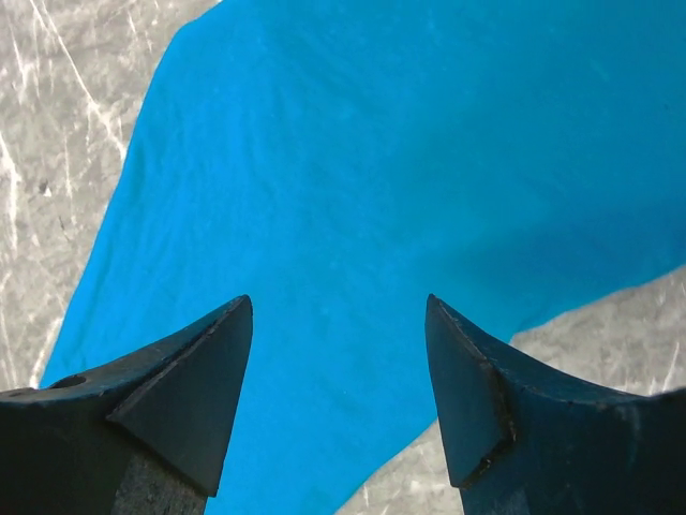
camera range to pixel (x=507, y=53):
20.9 centimeters
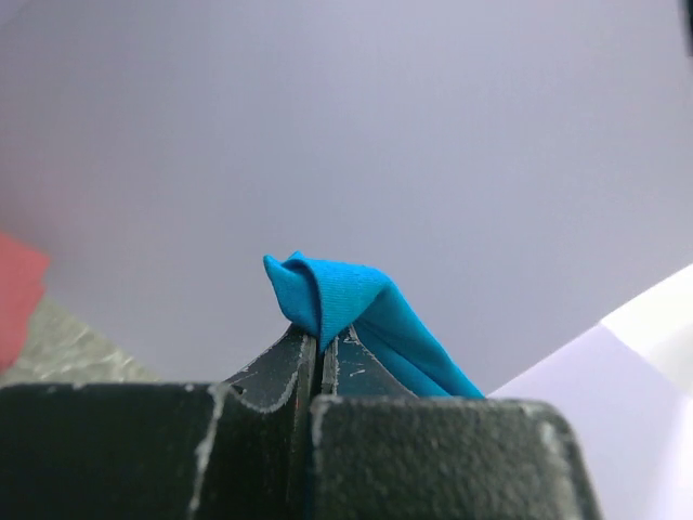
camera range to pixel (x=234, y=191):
75.0 centimeters
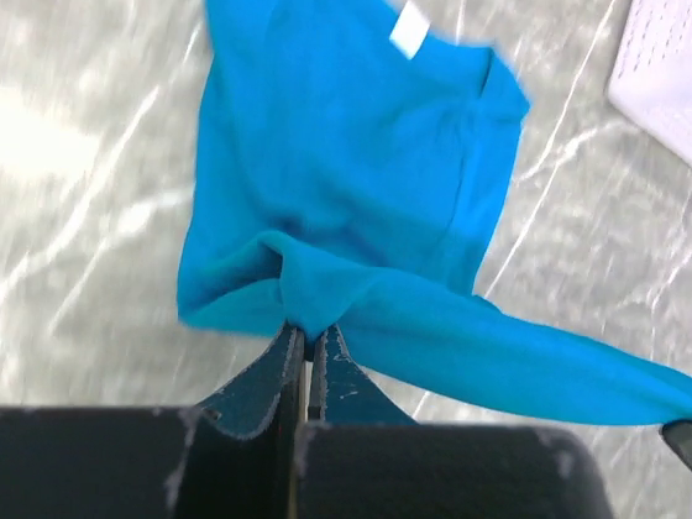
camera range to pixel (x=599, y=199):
47.6 centimeters
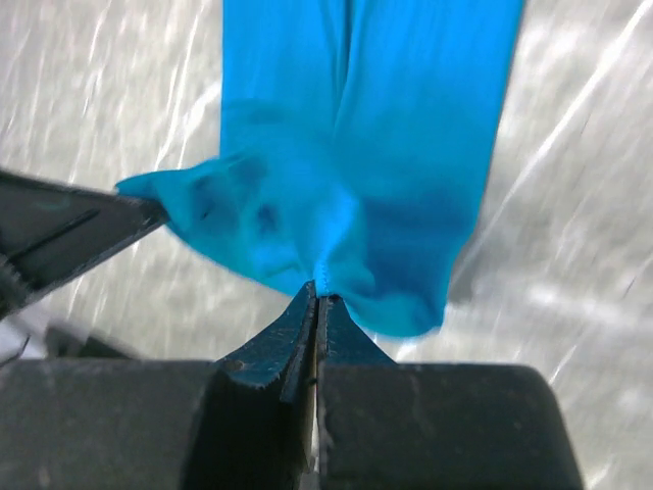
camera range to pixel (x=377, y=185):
26.3 centimeters
